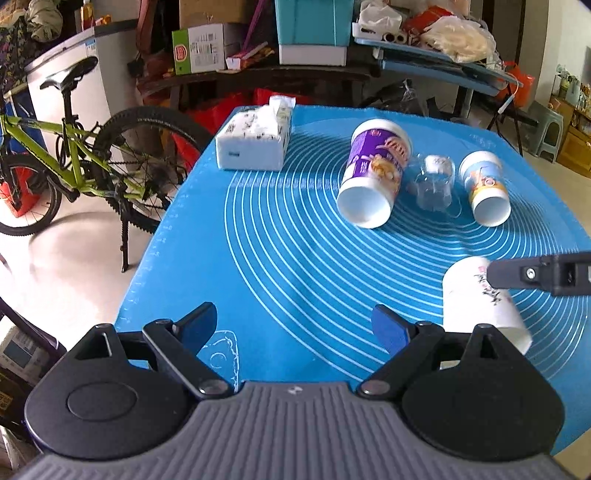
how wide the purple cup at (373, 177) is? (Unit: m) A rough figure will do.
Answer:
About 0.06 m.
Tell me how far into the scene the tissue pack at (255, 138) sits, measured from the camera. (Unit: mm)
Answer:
About 320 mm.
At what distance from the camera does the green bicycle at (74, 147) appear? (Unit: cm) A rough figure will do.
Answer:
About 60 cm.
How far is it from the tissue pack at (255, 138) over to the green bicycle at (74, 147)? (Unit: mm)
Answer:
About 708 mm.
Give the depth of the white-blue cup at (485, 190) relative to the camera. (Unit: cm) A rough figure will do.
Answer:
About 26 cm.
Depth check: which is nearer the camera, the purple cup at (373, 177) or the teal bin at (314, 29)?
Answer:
The purple cup.
